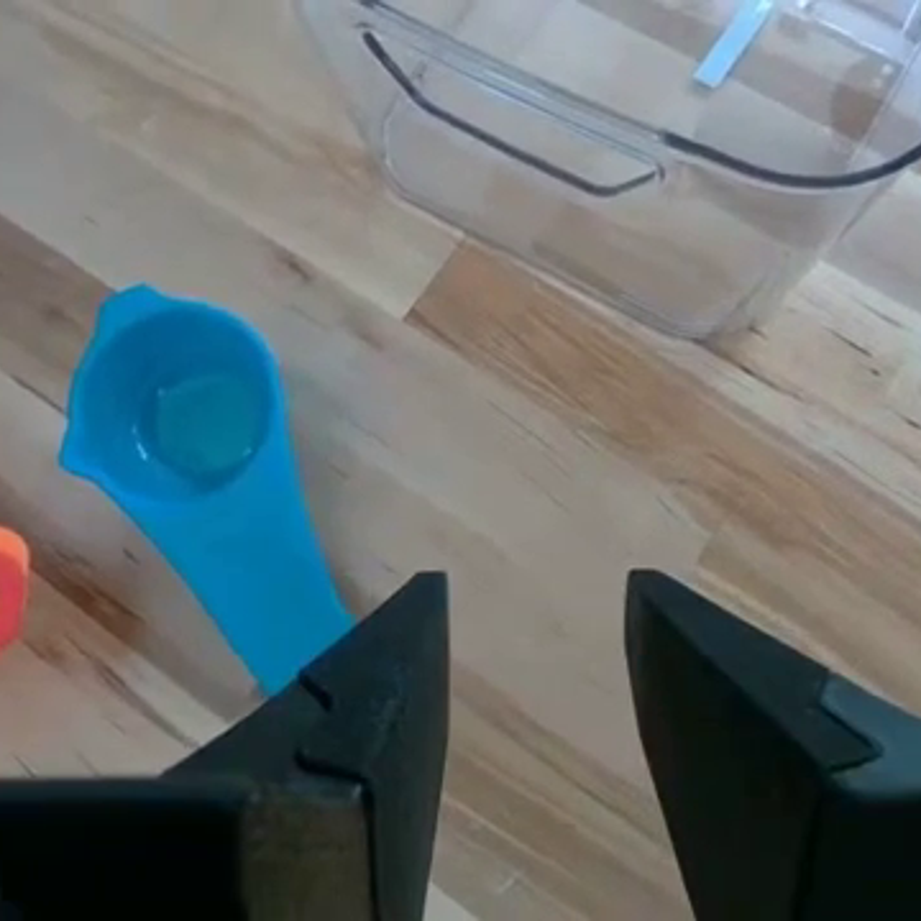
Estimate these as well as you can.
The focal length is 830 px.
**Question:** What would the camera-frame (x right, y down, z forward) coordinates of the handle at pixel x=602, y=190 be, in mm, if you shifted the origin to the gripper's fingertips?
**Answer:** (21, -82, 84)

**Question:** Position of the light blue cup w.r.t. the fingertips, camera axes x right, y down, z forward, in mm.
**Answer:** (-100, -35, 147)

